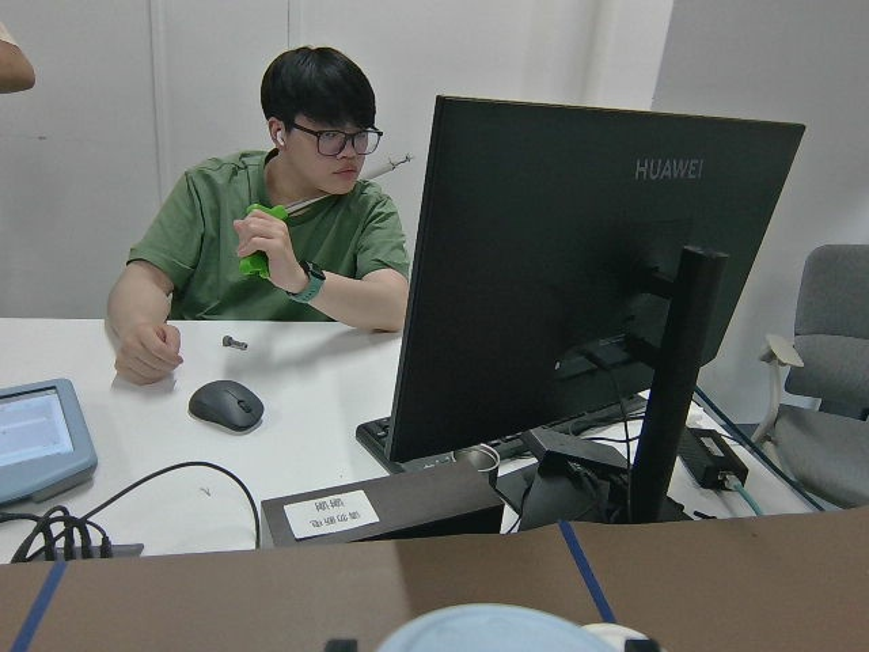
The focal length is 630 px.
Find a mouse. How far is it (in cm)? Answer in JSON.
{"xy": [224, 404], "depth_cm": 82.5}
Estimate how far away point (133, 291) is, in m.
1.036
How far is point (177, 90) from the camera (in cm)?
204.6
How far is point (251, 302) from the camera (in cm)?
116.9
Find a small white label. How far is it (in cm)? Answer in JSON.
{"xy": [340, 512], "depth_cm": 59.6}
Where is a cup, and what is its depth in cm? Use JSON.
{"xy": [484, 458], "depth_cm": 72.5}
